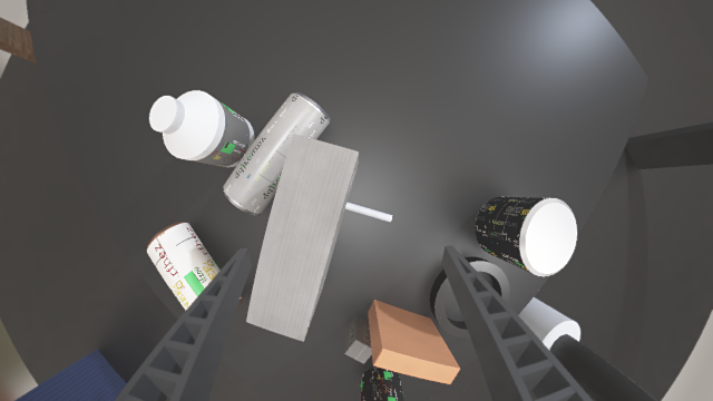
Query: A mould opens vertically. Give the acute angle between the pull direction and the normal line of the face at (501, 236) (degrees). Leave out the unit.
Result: 90
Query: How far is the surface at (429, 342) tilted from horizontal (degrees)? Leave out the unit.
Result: 90
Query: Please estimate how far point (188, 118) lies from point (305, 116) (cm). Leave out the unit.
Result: 11.4
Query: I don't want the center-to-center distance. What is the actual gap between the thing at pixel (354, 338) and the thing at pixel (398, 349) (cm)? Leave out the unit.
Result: 1.0
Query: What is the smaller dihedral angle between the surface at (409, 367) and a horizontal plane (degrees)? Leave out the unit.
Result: 0
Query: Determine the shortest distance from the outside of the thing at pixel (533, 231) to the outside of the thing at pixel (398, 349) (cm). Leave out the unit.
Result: 10.8
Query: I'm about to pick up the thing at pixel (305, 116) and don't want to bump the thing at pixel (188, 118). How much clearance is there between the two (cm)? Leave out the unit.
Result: 0.8
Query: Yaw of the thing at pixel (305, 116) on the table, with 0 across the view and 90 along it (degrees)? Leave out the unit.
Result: 53
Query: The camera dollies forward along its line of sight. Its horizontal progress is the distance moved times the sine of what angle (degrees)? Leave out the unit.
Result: 1
